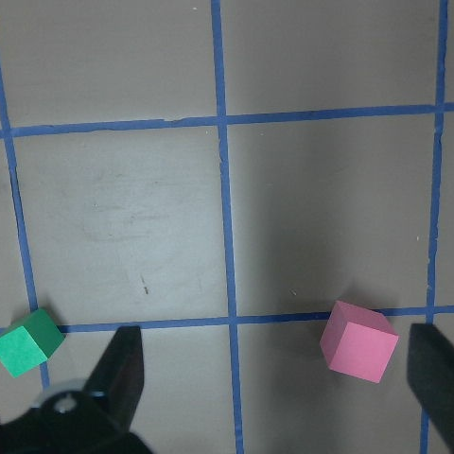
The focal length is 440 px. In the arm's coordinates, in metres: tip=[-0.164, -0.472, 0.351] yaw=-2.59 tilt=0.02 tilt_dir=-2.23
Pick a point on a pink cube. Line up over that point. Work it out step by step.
Pink cube: at (358, 340)
Going straight down, the gripper lands at: (254, 199)
Gap right in the picture ≈ 0.108 m
Gap up in the picture ≈ -0.146 m
Picture right, in the arm's axes = (cos(yaw), sin(yaw)) = (cos(-2.59), sin(-2.59)) = (-0.852, -0.524)
Picture up, in the arm's axes = (-sin(yaw), cos(yaw)) = (0.524, -0.852)
Move = gap right × picture right + gap up × picture up = 0.108 × (-0.852, -0.524) + (-0.146) × (0.524, -0.852) = (-0.169, 0.068) m
Goal = tip + move = (-0.164, -0.472) + (-0.169, 0.068) = (-0.333, -0.404) m
Length of the move = √((-0.169)² + 0.068²) = 0.182 m
Lined up already (within 0.02 m)? 0.182 ≥ 0.02, so no
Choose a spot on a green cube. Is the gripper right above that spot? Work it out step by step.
Green cube: at (28, 342)
Going straight down, the gripper lands at: (254, 199)
Gap right in the picture ≈ -0.248 m
Gap up in the picture ≈ -0.147 m
Picture right, in the arm's axes = (cos(yaw), sin(yaw)) = (cos(-2.59), sin(-2.59)) = (-0.852, -0.524)
Picture up, in the arm's axes = (-sin(yaw), cos(yaw)) = (0.524, -0.852)
Move = gap right × picture right + gap up × picture up = -0.248 × (-0.852, -0.524) + (-0.147) × (0.524, -0.852) = (0.134, 0.255) m
Goal = tip + move = (-0.164, -0.472) + (0.134, 0.255) = (-0.030, -0.217) m
Length of the move = √(0.134² + 0.255²) = 0.288 m
Lined up (within 0.02 m)? 0.288 ≥ 0.02, so no
